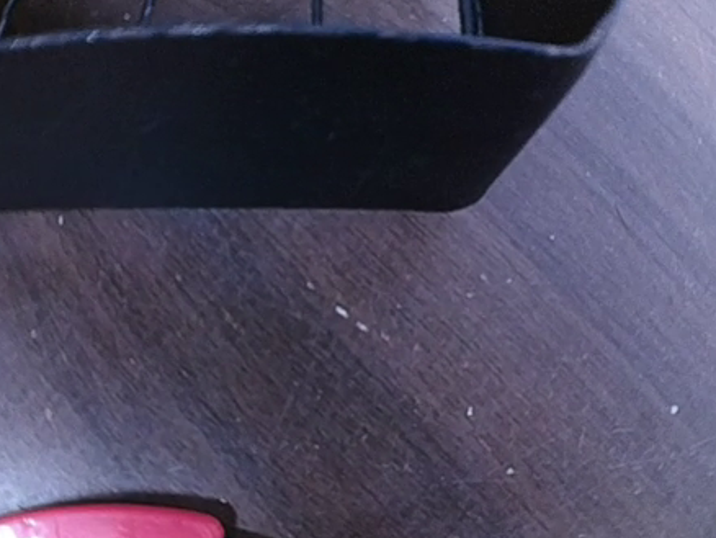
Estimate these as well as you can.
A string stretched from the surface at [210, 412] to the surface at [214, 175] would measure 51 mm.
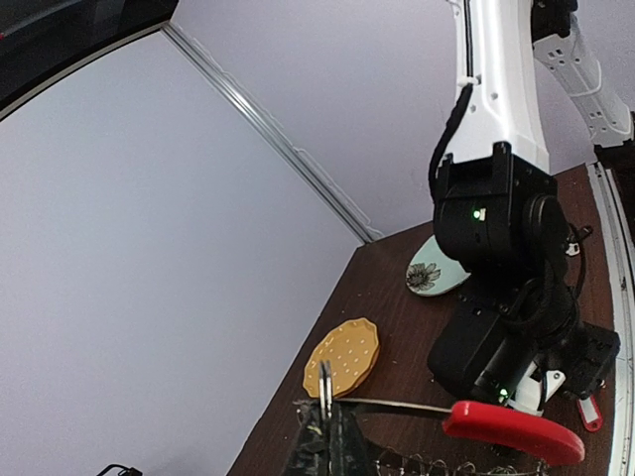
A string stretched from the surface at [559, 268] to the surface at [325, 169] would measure 837 mm.
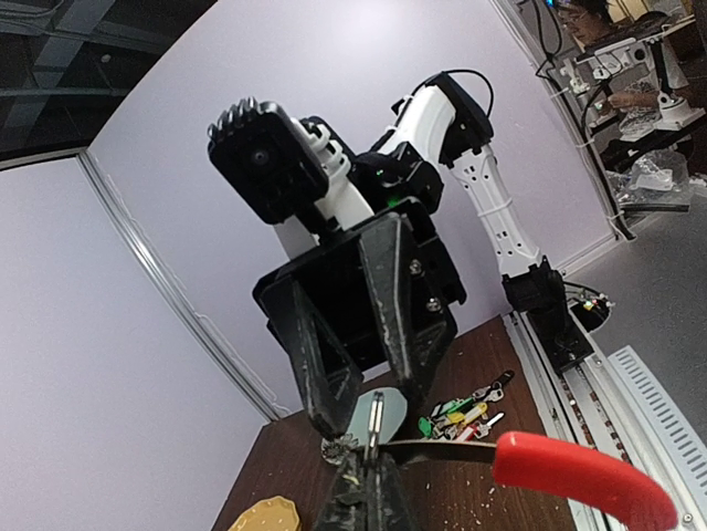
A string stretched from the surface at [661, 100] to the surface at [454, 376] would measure 1129 mm.
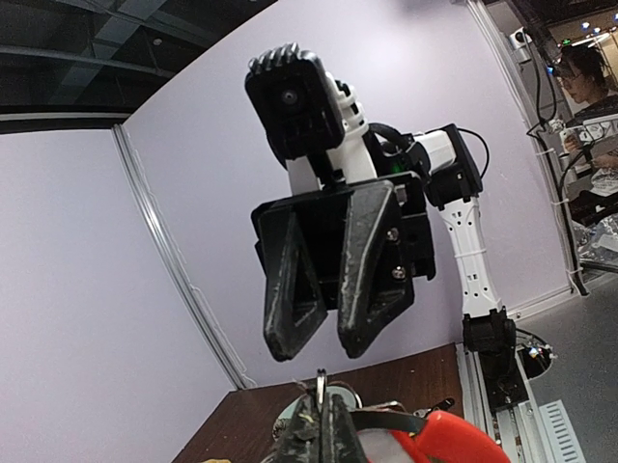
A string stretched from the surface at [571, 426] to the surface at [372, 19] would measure 852 mm.
